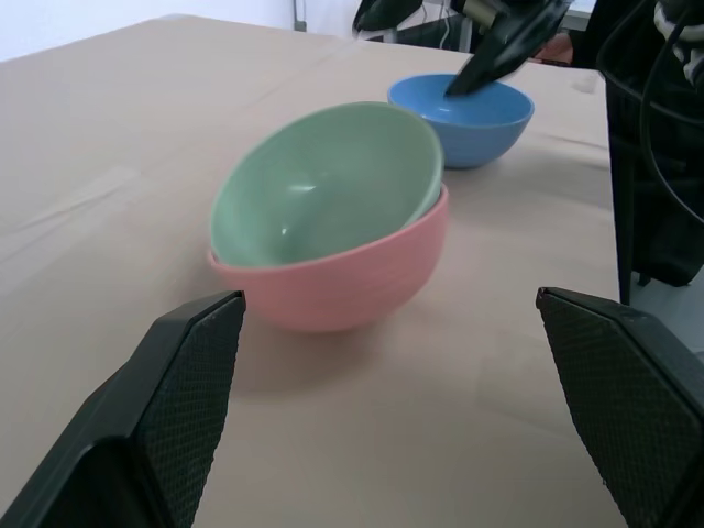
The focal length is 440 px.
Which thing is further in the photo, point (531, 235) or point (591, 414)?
point (531, 235)

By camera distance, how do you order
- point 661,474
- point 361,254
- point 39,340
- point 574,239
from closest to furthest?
point 661,474 < point 361,254 < point 39,340 < point 574,239

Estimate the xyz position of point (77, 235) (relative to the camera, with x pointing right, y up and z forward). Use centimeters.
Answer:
(-21.7, 2.4, 34.0)

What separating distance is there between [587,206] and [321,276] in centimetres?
29.3

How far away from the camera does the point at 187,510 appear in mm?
67

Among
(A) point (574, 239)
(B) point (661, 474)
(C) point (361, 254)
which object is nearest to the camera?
(B) point (661, 474)

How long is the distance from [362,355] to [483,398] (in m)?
0.07

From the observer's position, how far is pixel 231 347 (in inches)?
3.58

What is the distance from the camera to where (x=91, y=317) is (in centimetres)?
27.4

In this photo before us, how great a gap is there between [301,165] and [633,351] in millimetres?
248

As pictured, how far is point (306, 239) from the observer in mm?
281

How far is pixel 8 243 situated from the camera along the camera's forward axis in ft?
1.10

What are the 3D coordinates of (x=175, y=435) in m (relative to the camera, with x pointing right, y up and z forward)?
(-0.026, -0.025, 0.064)

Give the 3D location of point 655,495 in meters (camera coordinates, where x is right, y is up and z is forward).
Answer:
(0.045, -0.034, 0.064)

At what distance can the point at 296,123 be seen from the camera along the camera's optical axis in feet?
0.93

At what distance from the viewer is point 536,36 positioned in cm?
31.0

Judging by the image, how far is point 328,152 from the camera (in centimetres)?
28.6

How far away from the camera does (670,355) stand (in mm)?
65

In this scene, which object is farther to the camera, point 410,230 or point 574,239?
point 574,239

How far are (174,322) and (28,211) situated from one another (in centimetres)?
38.9

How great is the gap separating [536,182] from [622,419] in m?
0.37

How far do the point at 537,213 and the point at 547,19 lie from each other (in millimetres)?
145

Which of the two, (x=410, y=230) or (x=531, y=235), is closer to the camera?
(x=410, y=230)
